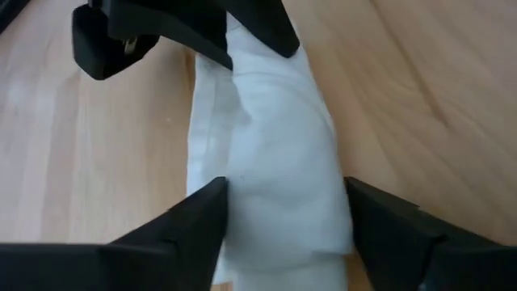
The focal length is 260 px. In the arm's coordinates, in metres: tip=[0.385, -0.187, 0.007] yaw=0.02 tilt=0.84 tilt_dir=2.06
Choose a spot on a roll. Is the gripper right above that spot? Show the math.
Roll: pixel (282, 194)
Going straight down, the gripper lands at: (284, 194)
Offset right in the image ≈ 0.003 m
Offset up in the image ≈ -0.001 m
Image right, in the arm's axes = (cos(yaw), sin(yaw)) = (cos(0.02), sin(0.02)) = (1.000, 0.020)
Image up, in the arm's axes = (-sin(yaw), cos(yaw)) = (-0.020, 1.000)
Move = offset right × image right + offset up × image up = 0.003 × (1.000, 0.020) + (-0.001) × (-0.020, 1.000) = (0.003, -0.001) m
New position = tip + move = (0.385, -0.187) + (0.003, -0.001) = (0.388, -0.188) m
Length of the move = √(0.003² + (-0.001)²) = 0.003 m
Lined up (within 0.02 m)? 0.003 < 0.02, so yes
